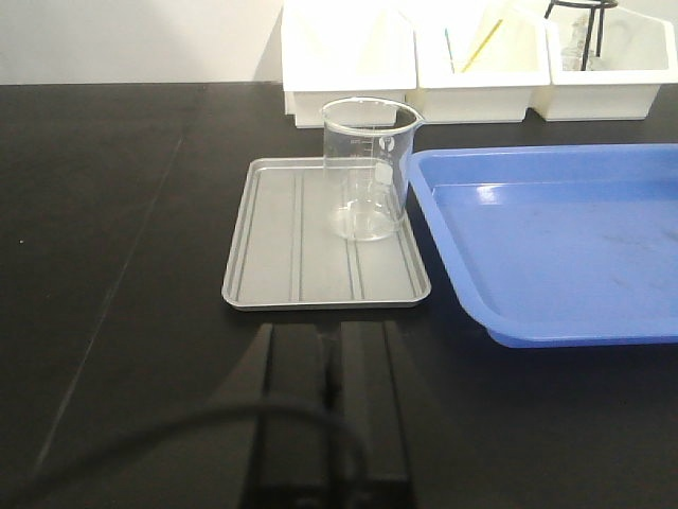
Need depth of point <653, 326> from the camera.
In this image, the depth of point <653, 326> is roughly 30.2 cm.
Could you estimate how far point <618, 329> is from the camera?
The depth of point <618, 329> is 30.0 cm.
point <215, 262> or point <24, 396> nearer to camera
Looking at point <215, 262> and point <24, 396>, what sits nearer the lens is point <24, 396>.
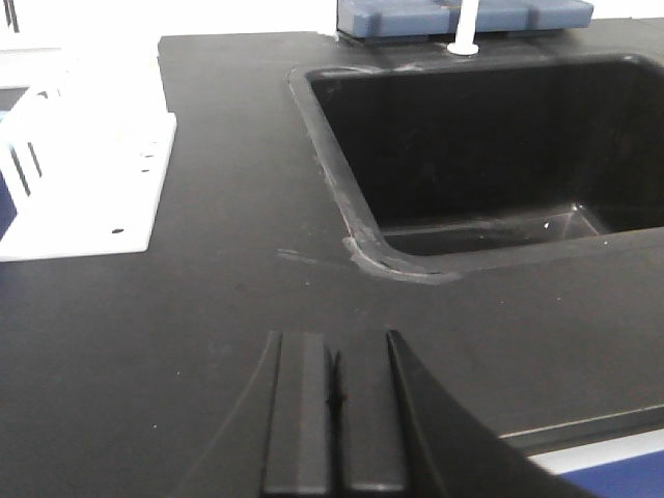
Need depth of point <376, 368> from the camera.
In this image, the depth of point <376, 368> is roughly 10.7 cm.
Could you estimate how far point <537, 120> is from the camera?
The depth of point <537, 120> is 78.1 cm.
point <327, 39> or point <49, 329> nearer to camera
Looking at point <327, 39> and point <49, 329>, what sits nearer the lens is point <49, 329>.
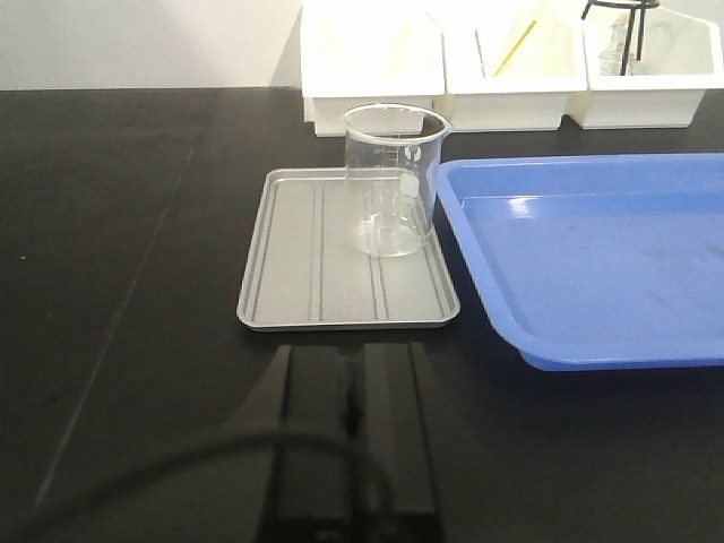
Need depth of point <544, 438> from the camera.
In this image, the depth of point <544, 438> is roughly 29.0 cm.
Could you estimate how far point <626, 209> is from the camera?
The depth of point <626, 209> is 49.0 cm.
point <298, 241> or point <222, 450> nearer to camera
Looking at point <298, 241> and point <222, 450>, what sits nearer the lens is point <222, 450>.
